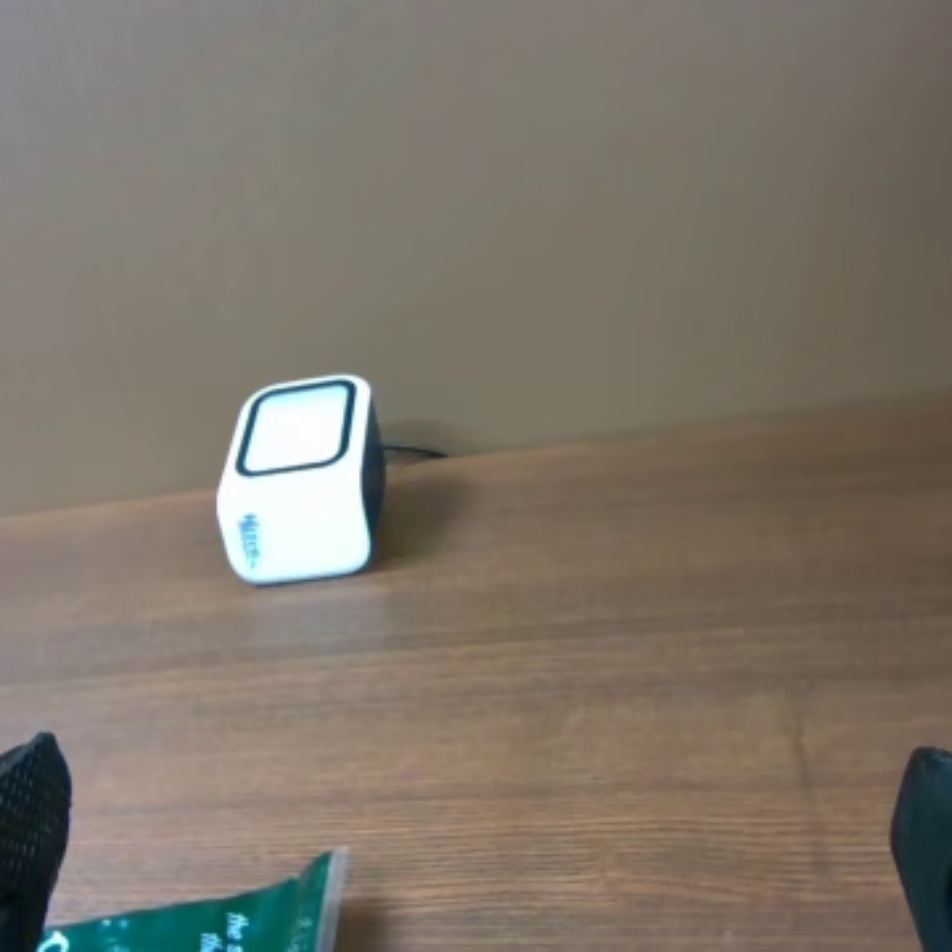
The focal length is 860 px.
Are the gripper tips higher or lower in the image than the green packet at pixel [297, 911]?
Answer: Higher
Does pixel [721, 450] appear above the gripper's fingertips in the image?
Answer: Yes
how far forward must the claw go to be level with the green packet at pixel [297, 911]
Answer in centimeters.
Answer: 12.8 centimeters
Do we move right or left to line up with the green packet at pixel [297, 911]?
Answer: Left
